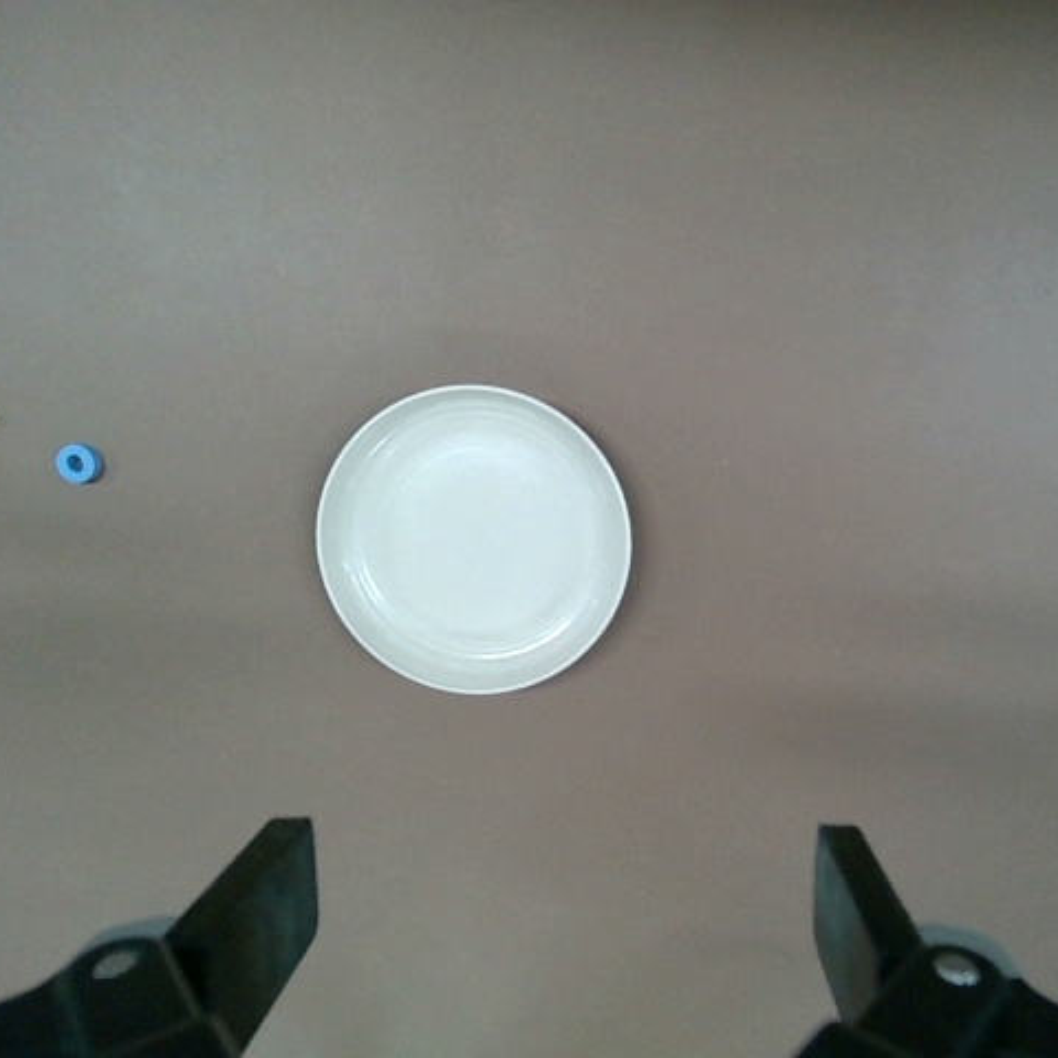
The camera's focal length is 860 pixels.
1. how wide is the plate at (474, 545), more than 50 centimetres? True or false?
false
